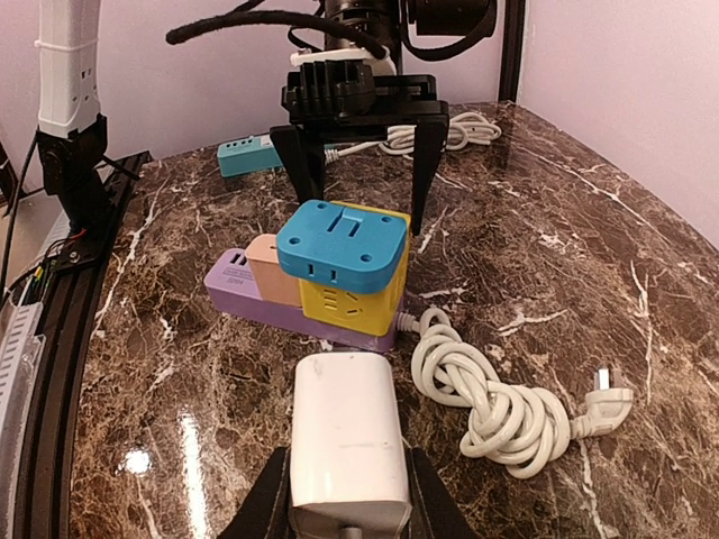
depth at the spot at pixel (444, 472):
8 inches
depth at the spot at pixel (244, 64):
22 inches
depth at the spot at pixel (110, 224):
17 inches
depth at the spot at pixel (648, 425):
8 inches
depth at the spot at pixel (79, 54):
11 inches
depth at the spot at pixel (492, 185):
17 inches
